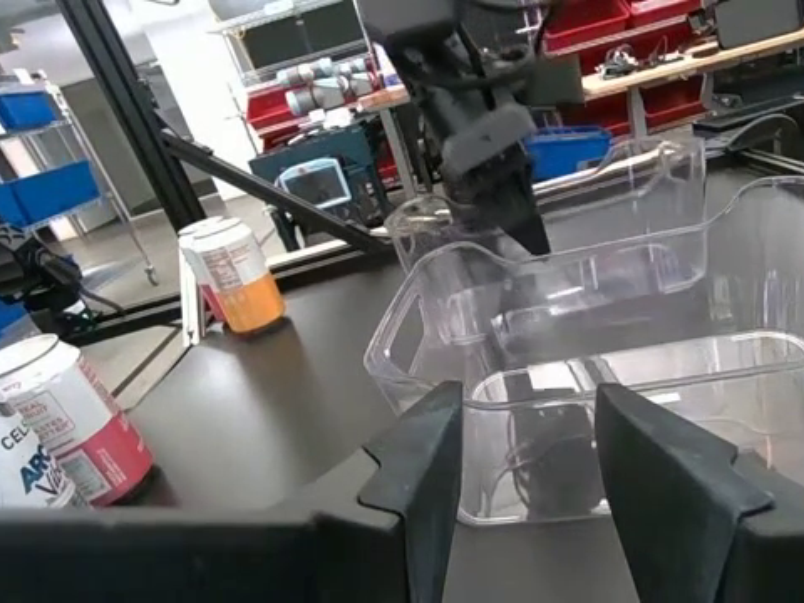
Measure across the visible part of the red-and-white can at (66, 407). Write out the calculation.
True size ≈ 12.8 cm
Endpoints: (17, 342), (130, 492)
Size in pixels = √((130 − 17)² + (492 − 342)²) = 188 px
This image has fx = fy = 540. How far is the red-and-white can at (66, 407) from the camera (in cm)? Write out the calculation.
Distance = focal length × true size ÷ size in pixels = 540 × 12.8 ÷ 188 = 36.8 cm
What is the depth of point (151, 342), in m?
0.693
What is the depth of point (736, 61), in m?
2.137
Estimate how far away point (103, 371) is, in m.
0.646
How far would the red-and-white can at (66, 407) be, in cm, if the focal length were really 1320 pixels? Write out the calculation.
Distance = focal length × true size ÷ size in pixels = 1320 × 12.8 ÷ 188 = 89.9 cm
